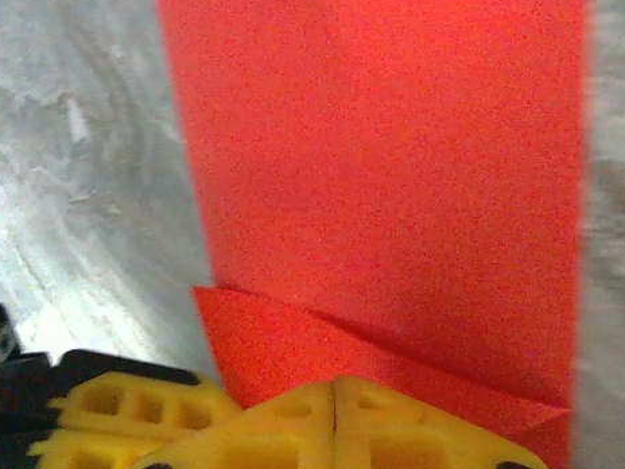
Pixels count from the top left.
<question>Which one's nearer, point (x=231, y=314) or the paper at (x=381, y=126)? Return JSON.</question>
<answer>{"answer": "paper at (x=381, y=126)"}</answer>
<question>Where along the depth axis is point (x=360, y=415), counting from the camera (millimeters)? No need to be exact. Return JSON.</question>
<answer>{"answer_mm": 78}</answer>
<question>I'm trying to figure out if point (x=379, y=465) or point (x=220, y=367) is closer to the camera. Which? Return JSON.</question>
<answer>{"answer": "point (x=379, y=465)"}</answer>
